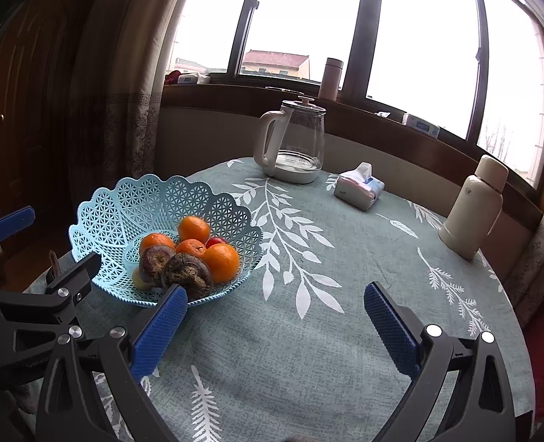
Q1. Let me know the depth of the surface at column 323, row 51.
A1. 70.3 centimeters from the camera.

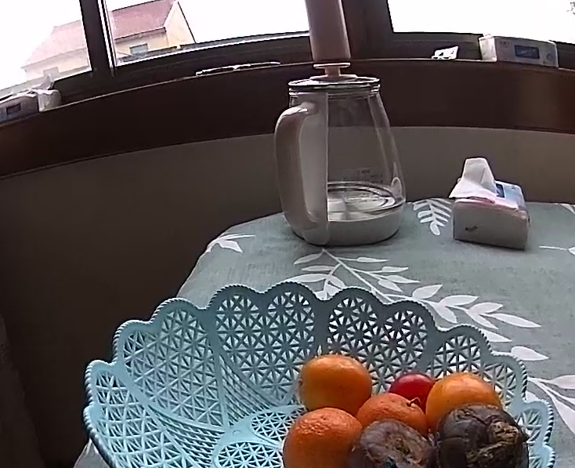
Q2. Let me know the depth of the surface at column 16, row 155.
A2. 85.0 centimeters from the camera.

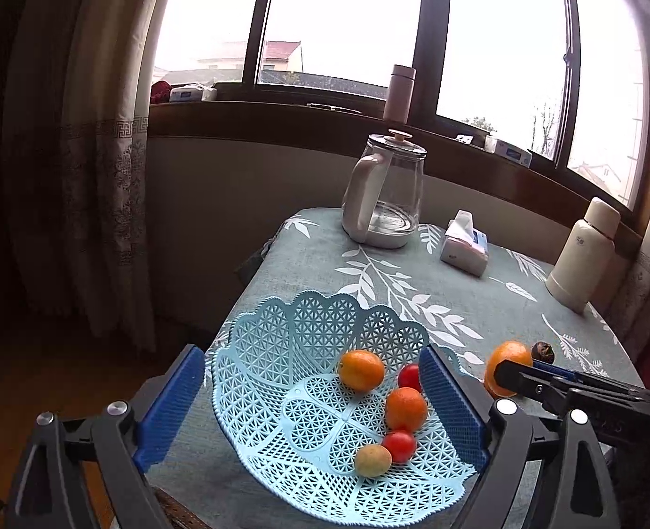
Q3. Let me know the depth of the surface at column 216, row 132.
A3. 72.8 centimeters from the camera.

